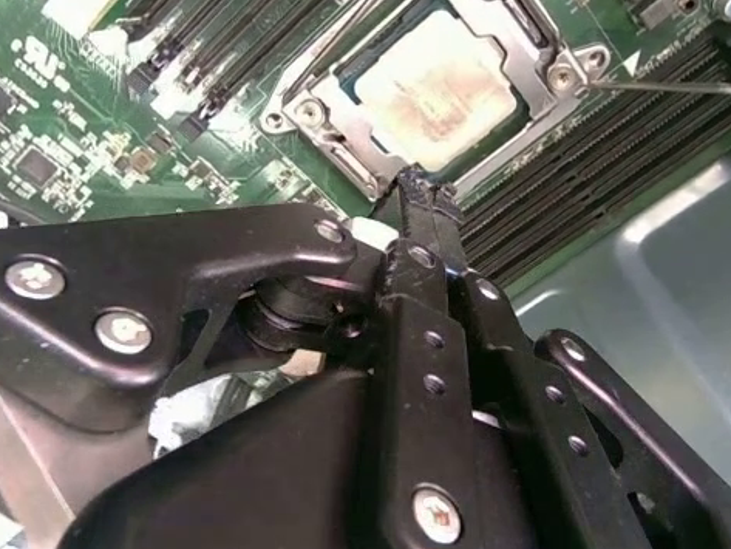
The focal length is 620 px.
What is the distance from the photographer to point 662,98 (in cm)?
20.5

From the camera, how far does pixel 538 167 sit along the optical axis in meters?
0.217

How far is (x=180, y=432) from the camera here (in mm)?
311

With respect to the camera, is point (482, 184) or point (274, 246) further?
point (482, 184)

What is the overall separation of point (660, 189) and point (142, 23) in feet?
0.617

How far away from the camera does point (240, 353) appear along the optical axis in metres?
0.105

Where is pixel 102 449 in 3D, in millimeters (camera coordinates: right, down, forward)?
(-29, 19, 68)

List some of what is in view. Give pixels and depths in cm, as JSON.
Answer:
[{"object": "thin metal lever", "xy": [699, 88], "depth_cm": 20.2}, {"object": "cpu cover", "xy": [521, 22], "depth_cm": 18.6}]

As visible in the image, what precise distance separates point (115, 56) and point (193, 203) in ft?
0.184

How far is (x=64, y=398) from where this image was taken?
66mm

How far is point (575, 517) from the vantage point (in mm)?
71

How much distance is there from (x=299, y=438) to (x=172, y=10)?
0.156m

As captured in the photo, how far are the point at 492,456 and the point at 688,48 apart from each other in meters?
0.173

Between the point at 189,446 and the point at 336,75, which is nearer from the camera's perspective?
the point at 189,446

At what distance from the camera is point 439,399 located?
0.264ft

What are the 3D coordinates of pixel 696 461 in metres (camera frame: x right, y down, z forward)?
(0.055, 0.031, 0.101)

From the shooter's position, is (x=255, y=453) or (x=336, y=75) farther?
(x=336, y=75)

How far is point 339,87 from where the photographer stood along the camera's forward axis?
0.195 metres
